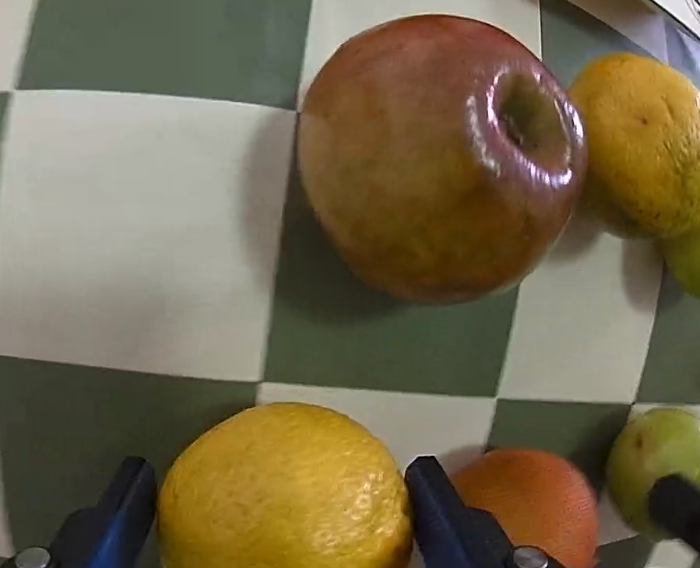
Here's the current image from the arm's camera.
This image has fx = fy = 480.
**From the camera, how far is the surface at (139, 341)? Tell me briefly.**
It's about 11.3 centimetres away.

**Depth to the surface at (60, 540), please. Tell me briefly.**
6.8 centimetres.

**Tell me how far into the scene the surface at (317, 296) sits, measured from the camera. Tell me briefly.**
Approximately 12.6 centimetres.

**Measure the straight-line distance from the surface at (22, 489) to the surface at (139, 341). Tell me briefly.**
Around 6.1 centimetres, point to point.

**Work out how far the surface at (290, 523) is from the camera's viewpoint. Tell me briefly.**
It's about 8.3 centimetres away.

